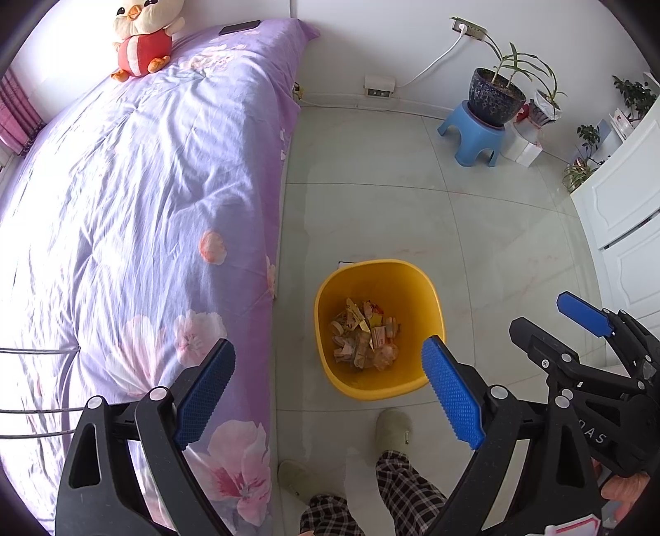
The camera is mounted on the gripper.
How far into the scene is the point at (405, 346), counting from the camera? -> About 53.2 centimeters
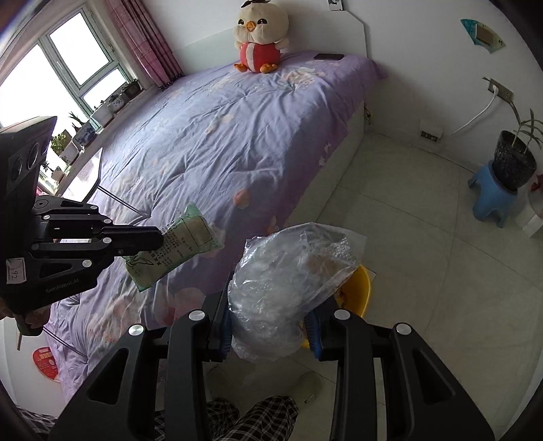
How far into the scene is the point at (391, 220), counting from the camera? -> About 82.8 centimeters
